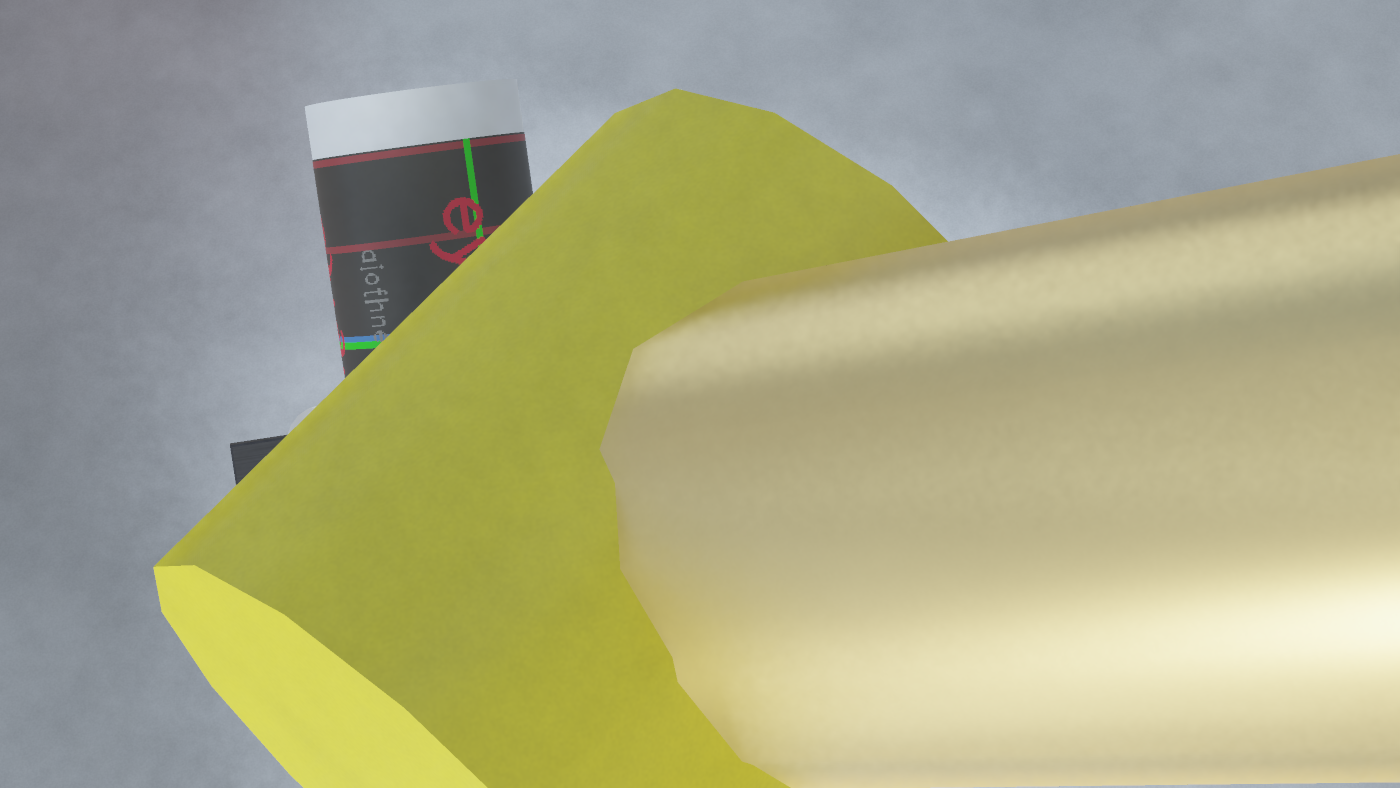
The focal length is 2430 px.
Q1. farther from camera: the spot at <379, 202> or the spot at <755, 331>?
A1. spot at <379, 202>

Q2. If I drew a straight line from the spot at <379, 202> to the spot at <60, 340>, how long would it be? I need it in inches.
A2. 14.1

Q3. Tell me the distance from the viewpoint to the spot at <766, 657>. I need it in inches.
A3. 13.4

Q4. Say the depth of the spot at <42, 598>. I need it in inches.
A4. 36.0

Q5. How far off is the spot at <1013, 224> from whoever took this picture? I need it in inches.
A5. 38.9

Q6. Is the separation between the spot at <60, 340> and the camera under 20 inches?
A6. no

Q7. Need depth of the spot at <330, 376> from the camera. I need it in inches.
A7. 37.8

